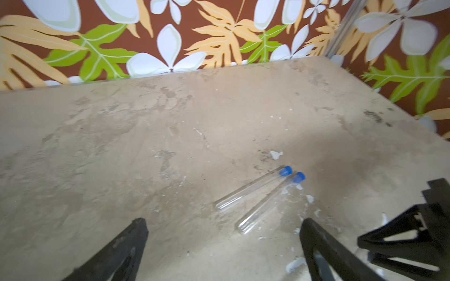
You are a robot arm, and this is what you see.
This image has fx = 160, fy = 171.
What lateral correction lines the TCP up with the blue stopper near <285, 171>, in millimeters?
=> 117 millimeters to the right.
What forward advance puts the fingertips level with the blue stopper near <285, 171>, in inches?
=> Roughly 7.0 inches.
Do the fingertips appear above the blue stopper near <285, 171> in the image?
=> No.
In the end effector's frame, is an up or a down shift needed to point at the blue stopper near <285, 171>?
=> Down.
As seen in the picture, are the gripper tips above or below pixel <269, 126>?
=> Below.
